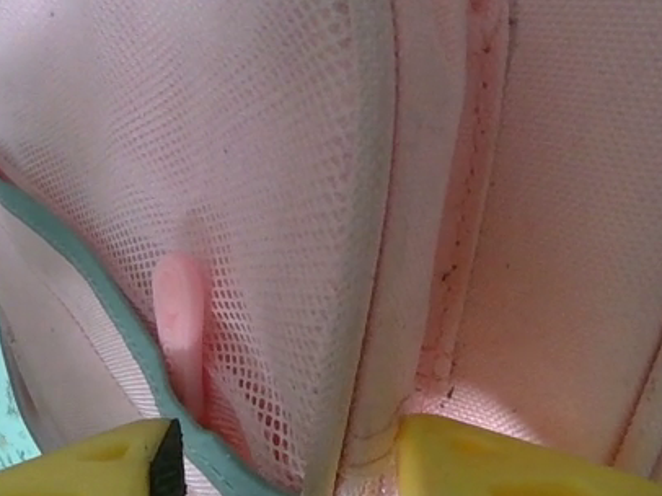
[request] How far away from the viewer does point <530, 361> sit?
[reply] 11.0 centimetres
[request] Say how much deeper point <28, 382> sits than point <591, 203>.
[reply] 10.4 centimetres
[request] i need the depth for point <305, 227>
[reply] 9.4 centimetres
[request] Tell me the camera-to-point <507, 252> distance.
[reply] 10.9 centimetres
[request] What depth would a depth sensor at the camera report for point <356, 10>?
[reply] 8.2 centimetres
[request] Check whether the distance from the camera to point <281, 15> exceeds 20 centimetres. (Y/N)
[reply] N
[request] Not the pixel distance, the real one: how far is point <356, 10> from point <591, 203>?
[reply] 4.7 centimetres
